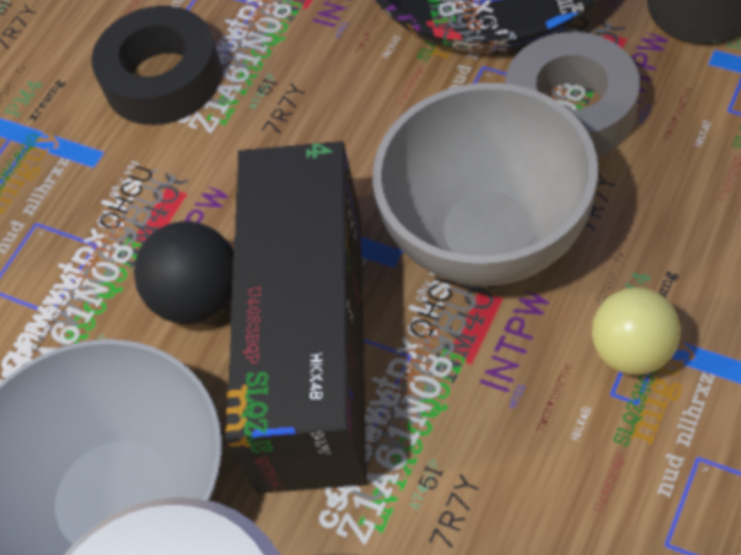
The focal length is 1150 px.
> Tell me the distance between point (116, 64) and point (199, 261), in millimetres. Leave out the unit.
139
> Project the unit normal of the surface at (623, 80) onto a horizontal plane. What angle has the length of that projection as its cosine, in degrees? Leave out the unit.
90
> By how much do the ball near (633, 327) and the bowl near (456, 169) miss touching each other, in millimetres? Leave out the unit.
26
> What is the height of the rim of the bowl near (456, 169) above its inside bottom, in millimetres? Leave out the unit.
41
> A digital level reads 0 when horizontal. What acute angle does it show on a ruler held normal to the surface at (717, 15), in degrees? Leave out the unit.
0
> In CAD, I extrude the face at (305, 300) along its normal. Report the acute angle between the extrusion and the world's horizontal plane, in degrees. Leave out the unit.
90
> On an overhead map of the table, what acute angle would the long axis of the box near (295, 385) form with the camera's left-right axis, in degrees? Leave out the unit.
89
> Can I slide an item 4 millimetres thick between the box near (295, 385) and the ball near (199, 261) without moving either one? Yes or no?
yes
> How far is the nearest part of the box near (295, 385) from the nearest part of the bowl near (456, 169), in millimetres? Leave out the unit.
10
